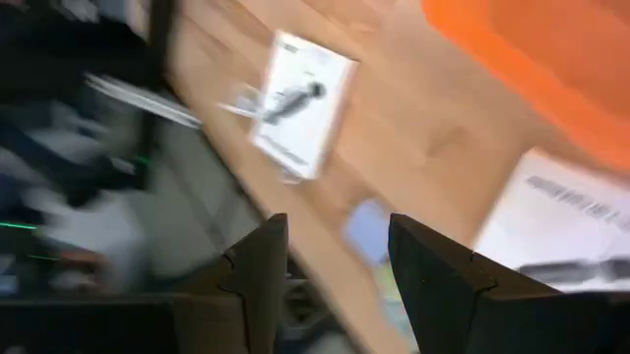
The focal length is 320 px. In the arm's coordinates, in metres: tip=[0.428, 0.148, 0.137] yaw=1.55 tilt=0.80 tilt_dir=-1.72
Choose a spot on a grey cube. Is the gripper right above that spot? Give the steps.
Grey cube: at (366, 228)
Spot straight below the gripper: (490, 164)
Error right in the picture ≈ -0.089 m
Error up in the picture ≈ -0.071 m
Picture right, in the arm's axes = (cos(yaw), sin(yaw)) = (cos(1.55), sin(1.55)) = (0.021, 1.000)
Picture up, in the arm's axes = (-sin(yaw), cos(yaw)) = (-1.000, 0.021)
Move = error right * picture right + error up * picture up = -0.089 * (0.021, 1.000) + (-0.071) * (-1.000, 0.021) = (0.069, -0.090) m
Target = tip + move = (0.428, 0.148) + (0.069, -0.090) = (0.497, 0.058) m
Distance to move = sqrt(0.069^2 + (-0.090)^2) = 0.113 m
Lined up (within 0.02 m)? 0.113 >= 0.02, so no
